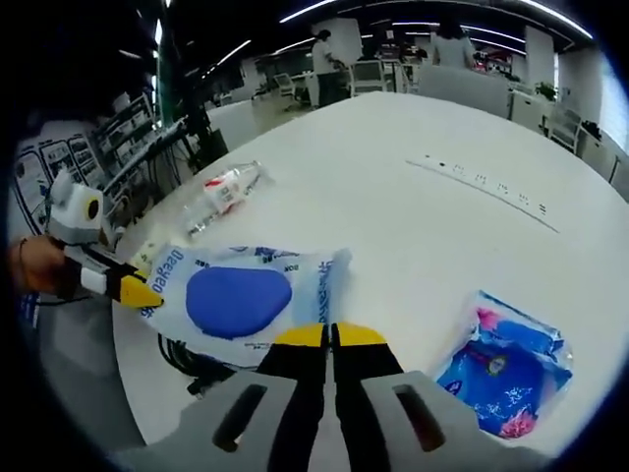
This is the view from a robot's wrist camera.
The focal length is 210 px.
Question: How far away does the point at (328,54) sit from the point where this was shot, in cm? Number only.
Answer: 241.9

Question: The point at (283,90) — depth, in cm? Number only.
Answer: 372.8

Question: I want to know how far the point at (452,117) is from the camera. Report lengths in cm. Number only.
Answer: 46.8

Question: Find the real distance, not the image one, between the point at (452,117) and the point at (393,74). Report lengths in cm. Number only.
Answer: 309.9

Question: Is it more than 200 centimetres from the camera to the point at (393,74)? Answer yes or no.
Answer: Yes

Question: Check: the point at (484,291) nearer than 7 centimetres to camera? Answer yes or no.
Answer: No

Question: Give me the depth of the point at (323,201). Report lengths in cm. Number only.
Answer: 28.1

